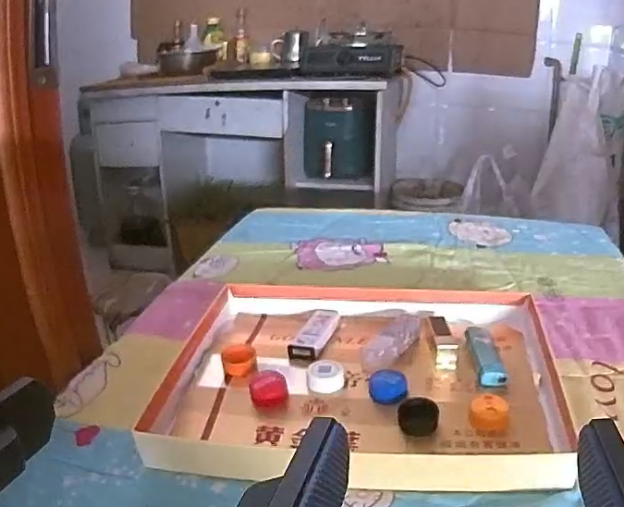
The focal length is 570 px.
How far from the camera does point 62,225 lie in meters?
0.469

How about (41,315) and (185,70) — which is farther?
(185,70)

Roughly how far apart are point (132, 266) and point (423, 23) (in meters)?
1.531

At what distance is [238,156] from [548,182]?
4.079ft

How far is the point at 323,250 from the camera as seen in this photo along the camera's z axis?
28.61 inches

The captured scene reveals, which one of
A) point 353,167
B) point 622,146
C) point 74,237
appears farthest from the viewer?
point 353,167

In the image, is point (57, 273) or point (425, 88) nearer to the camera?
point (57, 273)

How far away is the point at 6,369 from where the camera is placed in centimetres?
41.1

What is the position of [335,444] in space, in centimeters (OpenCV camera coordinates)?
(0.4, 3.9, 11.3)

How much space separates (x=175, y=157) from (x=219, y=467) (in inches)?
75.80

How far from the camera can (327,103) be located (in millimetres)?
1954

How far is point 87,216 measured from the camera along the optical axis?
8.269ft

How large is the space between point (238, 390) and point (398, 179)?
77.46 inches

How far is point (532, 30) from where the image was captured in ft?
6.613

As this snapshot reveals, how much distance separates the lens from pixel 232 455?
1.155 feet

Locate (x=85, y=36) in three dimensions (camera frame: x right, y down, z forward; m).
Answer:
(-1.181, -1.050, 2.547)

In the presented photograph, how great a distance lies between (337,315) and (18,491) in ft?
1.072

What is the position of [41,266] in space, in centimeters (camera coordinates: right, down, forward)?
(-23.1, 0.8, 44.3)

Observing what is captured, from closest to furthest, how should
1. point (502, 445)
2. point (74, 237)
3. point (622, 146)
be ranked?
point (502, 445), point (74, 237), point (622, 146)

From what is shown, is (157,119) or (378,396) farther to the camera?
(157,119)

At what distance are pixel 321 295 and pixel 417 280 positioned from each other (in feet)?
0.430

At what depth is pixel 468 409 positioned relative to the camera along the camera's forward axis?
1.326ft

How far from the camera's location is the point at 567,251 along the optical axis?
686mm
